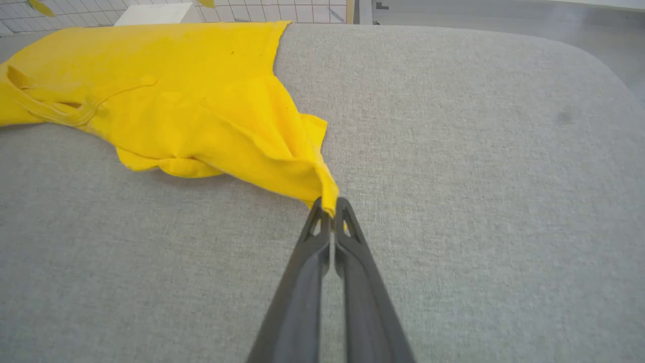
**Question:** If you measured straight from the spot at pixel (522, 40) to the spot at pixel (65, 153) with a ruler, what would you get, in centimeters? Use a full sentence.
**Answer:** distance from the spot at pixel (522, 40) to the spot at pixel (65, 153) is roughly 45.2 cm

**Question:** If you measured straight from the spot at pixel (428, 202) to the spot at pixel (200, 58) with a ruler, what would you get, in centimeters? Use a full sentence.
**Answer:** distance from the spot at pixel (428, 202) to the spot at pixel (200, 58) is roughly 22.9 cm

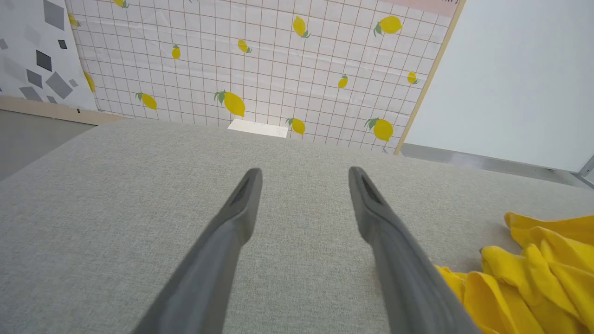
**Question:** If you measured straight from the spot at pixel (519, 317) to the spot at pixel (547, 89) with a ruler, what would you get, in centimeters? Use a full sentence.
**Answer:** distance from the spot at pixel (519, 317) to the spot at pixel (547, 89) is roughly 134.8 cm

**Question:** If you measured straight from the spot at pixel (140, 164) to the spot at pixel (264, 151) with a ruler, what would you get, in centimeters? Use a full sentence.
**Answer:** distance from the spot at pixel (140, 164) to the spot at pixel (264, 151) is roughly 16.2 cm

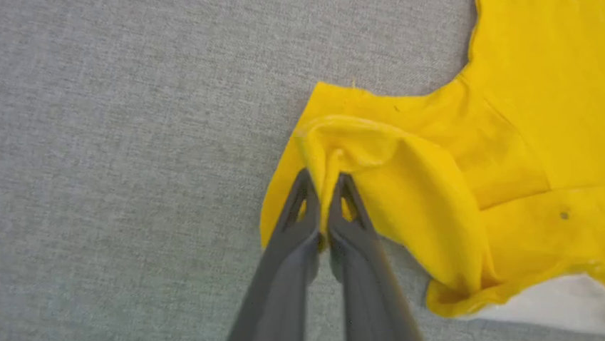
**Question:** If you measured straight from the spot at pixel (9, 334) to the spot at pixel (220, 184) with a ruler, what would you get, in centimeters? Use a full sentence.
**Answer:** distance from the spot at pixel (9, 334) to the spot at pixel (220, 184) is roughly 8.5 cm

**Question:** If you measured straight from the spot at pixel (124, 74) to the spot at pixel (333, 321) with a ruler, what would you get, in centimeters? Use a full sentence.
**Answer:** distance from the spot at pixel (124, 74) to the spot at pixel (333, 321) is roughly 12.4 cm

